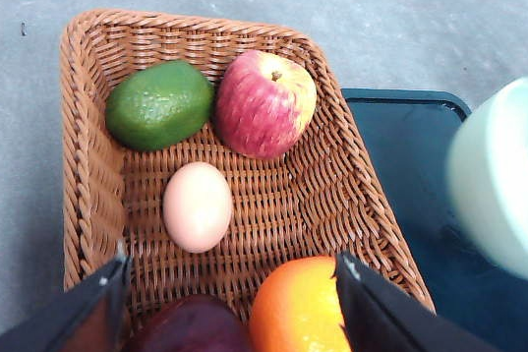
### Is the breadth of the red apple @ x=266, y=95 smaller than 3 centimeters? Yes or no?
no

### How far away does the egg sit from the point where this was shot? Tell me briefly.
From the viewpoint of this photo, the egg is 27.3 centimeters away.

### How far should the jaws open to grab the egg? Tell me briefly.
The width across the egg works out to 4.2 centimeters.

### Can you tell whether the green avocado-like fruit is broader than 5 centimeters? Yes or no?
yes

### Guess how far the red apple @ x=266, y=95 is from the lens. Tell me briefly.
Seen from the camera, the red apple @ x=266, y=95 lies at a depth of 29.4 centimeters.

